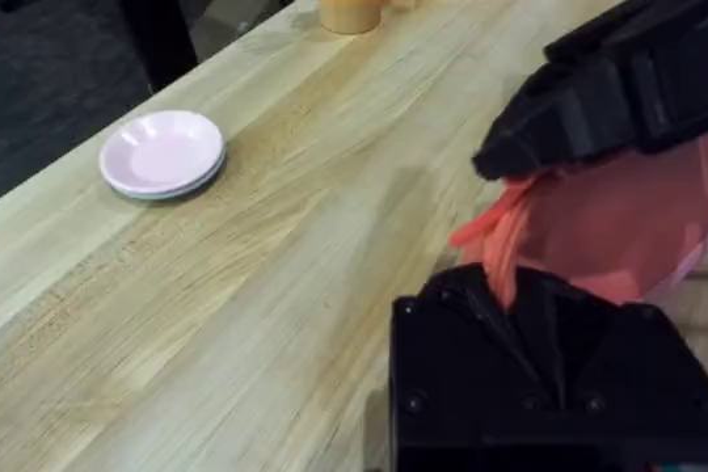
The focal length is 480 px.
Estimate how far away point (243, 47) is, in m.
0.425
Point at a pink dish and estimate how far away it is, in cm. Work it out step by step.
Position in the image: (163, 150)
Edge pixels: (101, 170), (223, 140)
Span in the image = √((223 − 101)² + (170 − 140)²) = 126 px
Physical span ≈ 7.9 cm
Depth = focal length × physical span / span in the image = 480 × 7.9 / 126 = 30.1 cm
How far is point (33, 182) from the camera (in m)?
0.323
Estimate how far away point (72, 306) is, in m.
0.268
